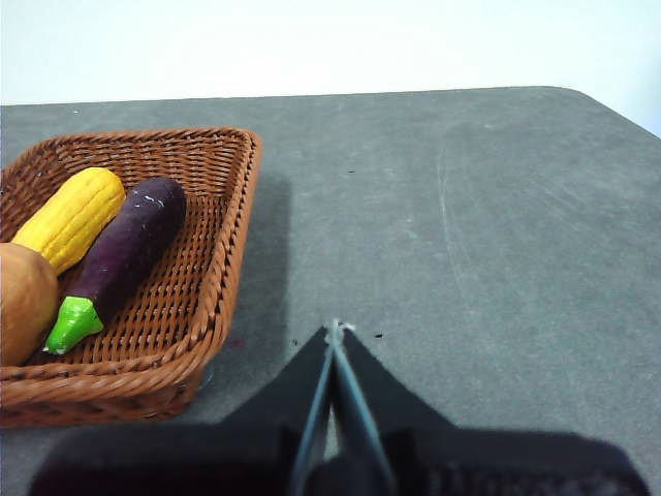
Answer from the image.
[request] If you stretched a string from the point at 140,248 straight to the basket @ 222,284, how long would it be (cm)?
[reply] 10.1 cm
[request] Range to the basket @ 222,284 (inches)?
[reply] 9.4 in
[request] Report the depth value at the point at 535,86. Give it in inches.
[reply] 28.9 in
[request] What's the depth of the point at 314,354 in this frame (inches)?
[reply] 4.2 in
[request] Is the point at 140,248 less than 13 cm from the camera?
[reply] Nope
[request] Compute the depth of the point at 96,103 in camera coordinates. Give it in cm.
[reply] 68.5 cm
